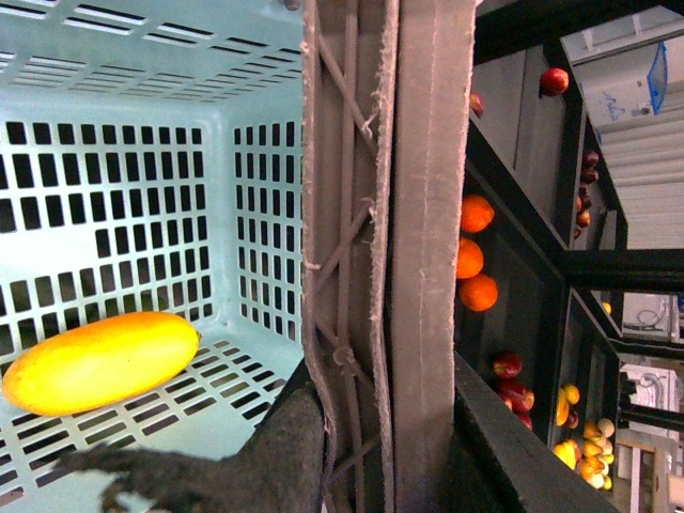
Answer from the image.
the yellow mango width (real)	5.7 cm.
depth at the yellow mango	28.2 cm.
